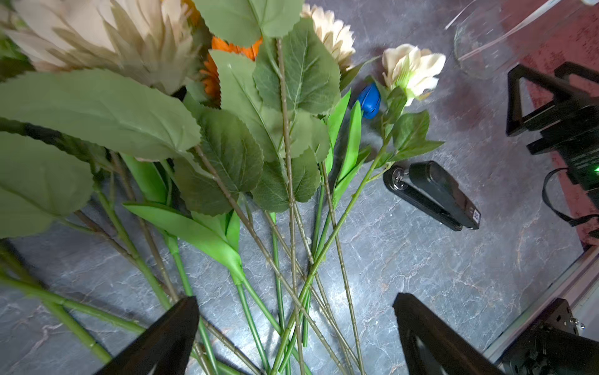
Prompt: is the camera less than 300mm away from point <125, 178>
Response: Yes.

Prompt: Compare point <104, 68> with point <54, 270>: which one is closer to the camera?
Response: Point <104, 68>.

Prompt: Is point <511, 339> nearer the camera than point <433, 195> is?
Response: No.

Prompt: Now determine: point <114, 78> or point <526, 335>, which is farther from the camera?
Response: Point <526, 335>.

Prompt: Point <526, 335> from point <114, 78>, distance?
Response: Approx. 591mm.

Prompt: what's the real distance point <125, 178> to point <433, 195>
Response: Approx. 331mm.

